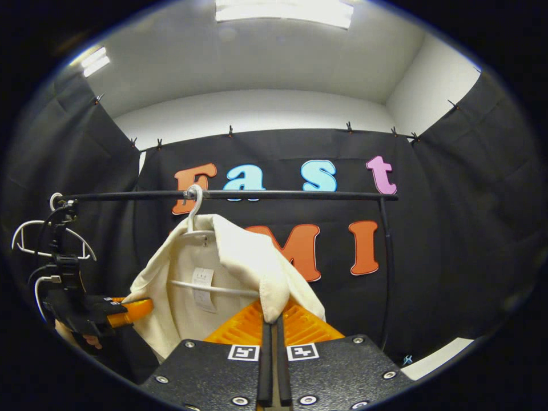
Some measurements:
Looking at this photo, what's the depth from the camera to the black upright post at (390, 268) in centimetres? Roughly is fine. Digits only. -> 34
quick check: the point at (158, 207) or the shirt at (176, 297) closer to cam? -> shirt at (176, 297)
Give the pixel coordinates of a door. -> Not visible.
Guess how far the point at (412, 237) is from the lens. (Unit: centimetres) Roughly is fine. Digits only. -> 86
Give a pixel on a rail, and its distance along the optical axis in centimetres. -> (301, 195), 36cm
